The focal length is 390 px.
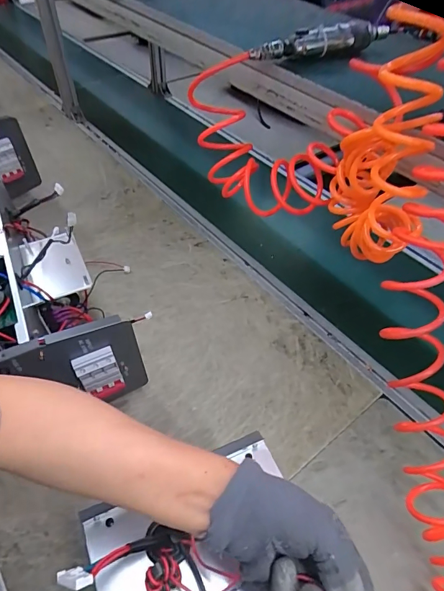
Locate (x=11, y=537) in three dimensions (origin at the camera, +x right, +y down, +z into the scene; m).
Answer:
(-0.282, 0.325, 0.525)

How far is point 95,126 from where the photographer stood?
1.243 metres

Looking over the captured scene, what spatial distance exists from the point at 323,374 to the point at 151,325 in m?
0.333

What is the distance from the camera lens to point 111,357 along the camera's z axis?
539 mm

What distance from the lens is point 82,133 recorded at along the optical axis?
1.198m

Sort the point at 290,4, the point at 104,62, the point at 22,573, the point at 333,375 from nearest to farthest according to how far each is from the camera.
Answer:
the point at 22,573 < the point at 333,375 < the point at 290,4 < the point at 104,62

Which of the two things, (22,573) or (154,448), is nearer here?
(154,448)

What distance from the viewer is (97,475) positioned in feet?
0.929

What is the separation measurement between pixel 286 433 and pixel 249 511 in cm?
38.0

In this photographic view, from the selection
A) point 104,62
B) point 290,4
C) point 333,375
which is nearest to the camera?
point 333,375

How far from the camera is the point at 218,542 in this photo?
0.271 m

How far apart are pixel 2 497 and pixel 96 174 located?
0.838m

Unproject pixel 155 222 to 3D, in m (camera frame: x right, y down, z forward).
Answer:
(-0.162, -0.179, 0.963)

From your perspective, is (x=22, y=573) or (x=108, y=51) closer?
(x=22, y=573)

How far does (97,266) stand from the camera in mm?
857

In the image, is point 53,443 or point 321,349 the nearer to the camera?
point 53,443

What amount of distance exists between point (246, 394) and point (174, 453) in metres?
0.394

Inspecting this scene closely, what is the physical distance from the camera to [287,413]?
655mm

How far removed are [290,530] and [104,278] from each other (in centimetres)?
68.0

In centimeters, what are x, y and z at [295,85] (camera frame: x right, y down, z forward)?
(11.0, -31.4, 59.0)

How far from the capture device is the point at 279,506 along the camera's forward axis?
10.66 inches

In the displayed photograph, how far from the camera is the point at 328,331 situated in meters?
0.774

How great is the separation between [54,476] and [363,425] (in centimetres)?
51.1
